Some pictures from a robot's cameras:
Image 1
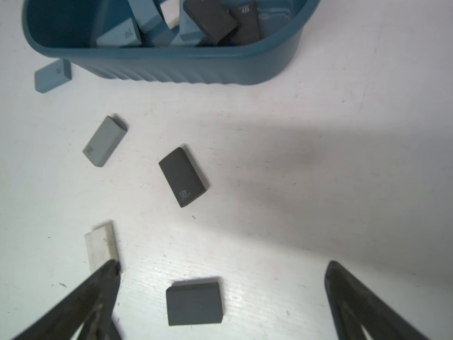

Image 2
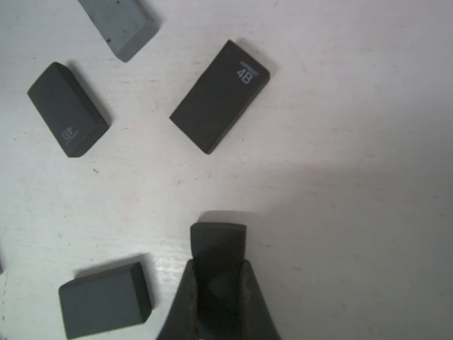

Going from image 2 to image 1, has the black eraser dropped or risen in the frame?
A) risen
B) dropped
B
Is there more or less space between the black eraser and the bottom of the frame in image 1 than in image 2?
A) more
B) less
B
